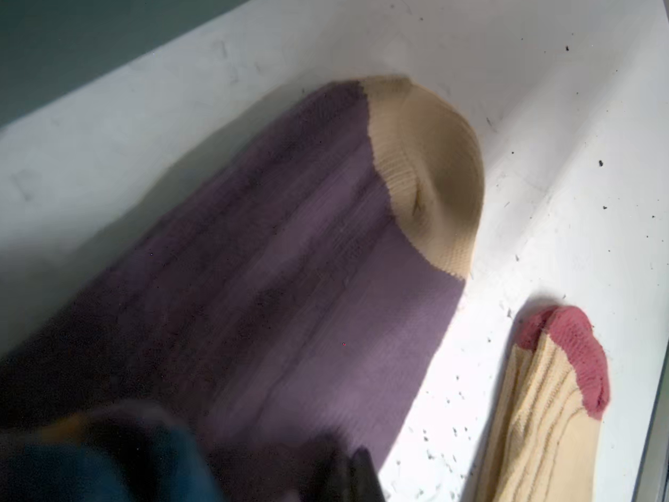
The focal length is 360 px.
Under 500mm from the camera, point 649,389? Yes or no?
Yes
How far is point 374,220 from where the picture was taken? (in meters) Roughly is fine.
0.10
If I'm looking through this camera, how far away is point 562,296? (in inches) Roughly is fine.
7
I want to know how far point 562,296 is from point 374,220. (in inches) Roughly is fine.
5
